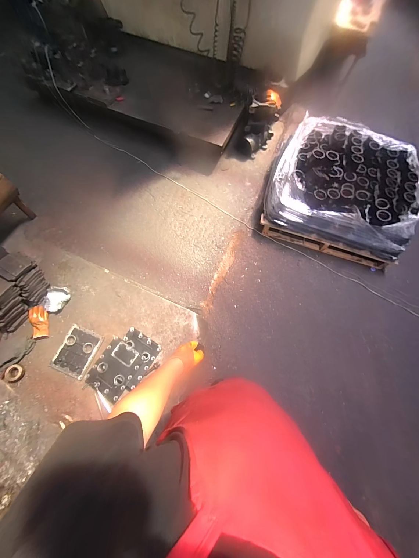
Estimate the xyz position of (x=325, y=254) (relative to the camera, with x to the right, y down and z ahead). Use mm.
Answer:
(954, -201, 1755)

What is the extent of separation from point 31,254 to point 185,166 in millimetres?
1534

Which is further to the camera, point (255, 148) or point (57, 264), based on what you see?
point (255, 148)

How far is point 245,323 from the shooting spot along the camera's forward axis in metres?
1.551

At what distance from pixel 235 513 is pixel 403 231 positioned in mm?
1980

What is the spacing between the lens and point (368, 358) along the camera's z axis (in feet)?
4.936

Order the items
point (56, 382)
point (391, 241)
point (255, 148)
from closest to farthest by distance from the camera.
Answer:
point (56, 382) → point (391, 241) → point (255, 148)

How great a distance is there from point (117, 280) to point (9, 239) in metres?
1.115

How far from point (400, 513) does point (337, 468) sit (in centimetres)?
43.7

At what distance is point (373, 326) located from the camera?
1560mm

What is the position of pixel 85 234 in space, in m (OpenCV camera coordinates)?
(-1.030, -0.370, 1.766)

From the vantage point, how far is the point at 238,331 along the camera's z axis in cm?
152.9

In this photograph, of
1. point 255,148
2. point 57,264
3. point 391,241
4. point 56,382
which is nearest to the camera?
point 56,382

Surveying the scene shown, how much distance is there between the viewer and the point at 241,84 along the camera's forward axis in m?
1.844

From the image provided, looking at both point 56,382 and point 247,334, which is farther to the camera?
point 247,334

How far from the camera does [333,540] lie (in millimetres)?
206

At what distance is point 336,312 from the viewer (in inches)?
62.26

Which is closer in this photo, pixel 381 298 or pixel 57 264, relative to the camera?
pixel 57 264

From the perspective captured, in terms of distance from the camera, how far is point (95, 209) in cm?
184.3

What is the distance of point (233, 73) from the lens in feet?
5.996

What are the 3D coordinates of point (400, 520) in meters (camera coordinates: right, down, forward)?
(1.106, 1.397, 1.235)

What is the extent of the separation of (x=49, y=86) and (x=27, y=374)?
244.0 centimetres

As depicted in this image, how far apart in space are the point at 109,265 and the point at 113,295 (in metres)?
0.384
